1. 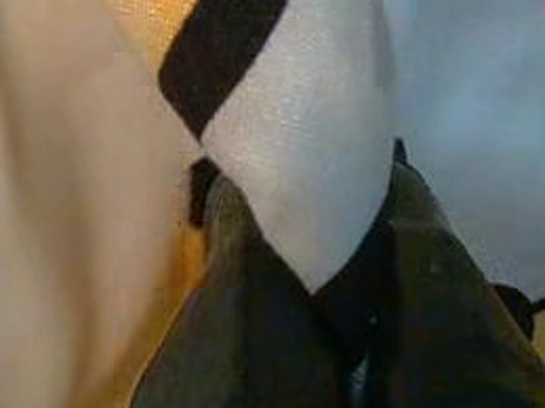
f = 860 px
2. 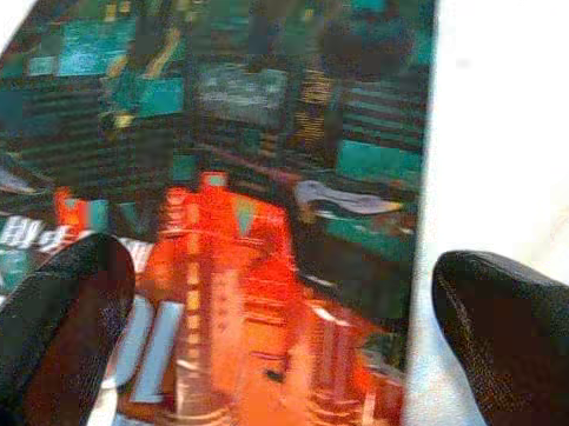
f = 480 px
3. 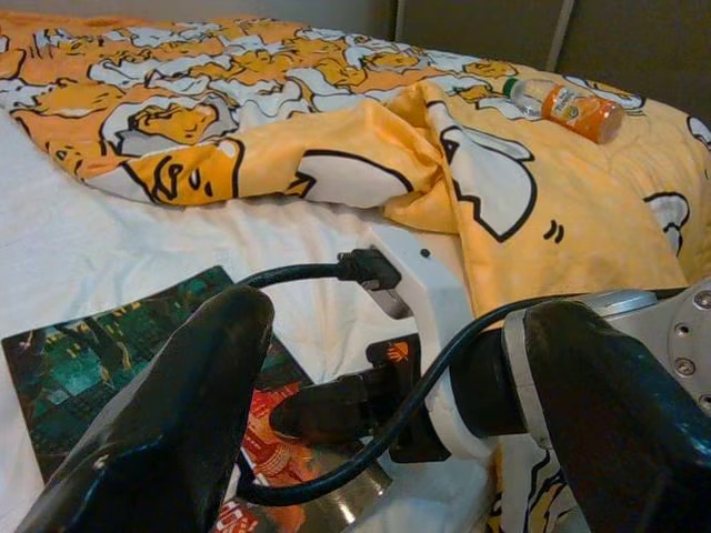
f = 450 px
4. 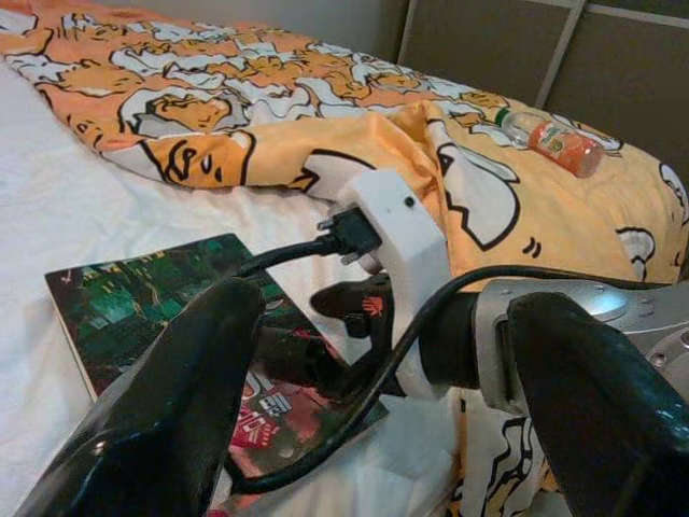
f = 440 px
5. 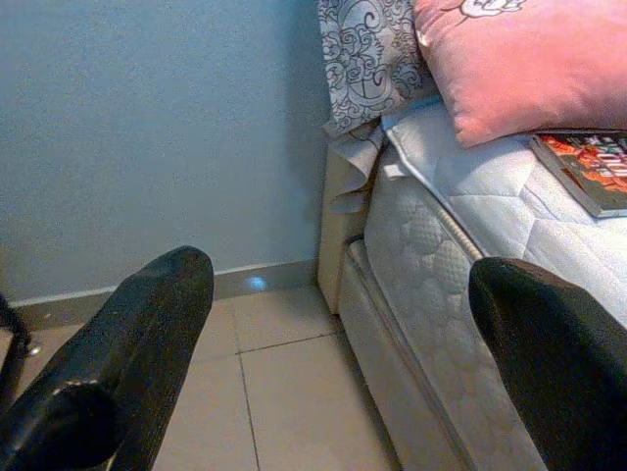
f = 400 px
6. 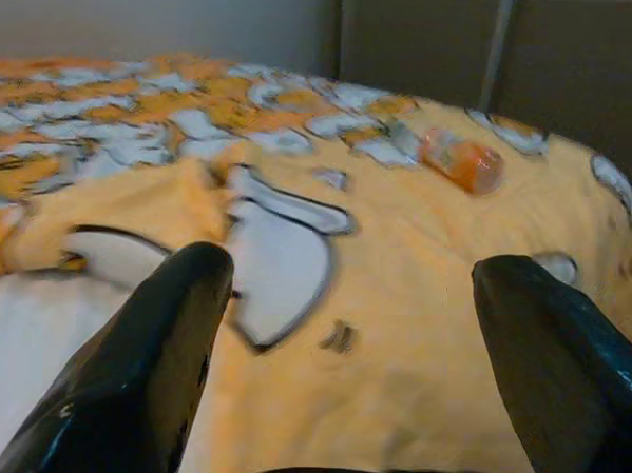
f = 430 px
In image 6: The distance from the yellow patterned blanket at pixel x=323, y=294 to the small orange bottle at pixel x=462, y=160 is 297mm.
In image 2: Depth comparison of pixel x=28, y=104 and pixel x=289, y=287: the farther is pixel x=28, y=104.
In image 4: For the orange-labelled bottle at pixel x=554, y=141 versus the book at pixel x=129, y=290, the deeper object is the orange-labelled bottle.
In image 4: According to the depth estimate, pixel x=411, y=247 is 201mm from the camera.
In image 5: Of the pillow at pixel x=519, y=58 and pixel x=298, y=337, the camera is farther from pixel x=298, y=337.
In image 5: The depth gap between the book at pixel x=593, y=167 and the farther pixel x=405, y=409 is 250mm.
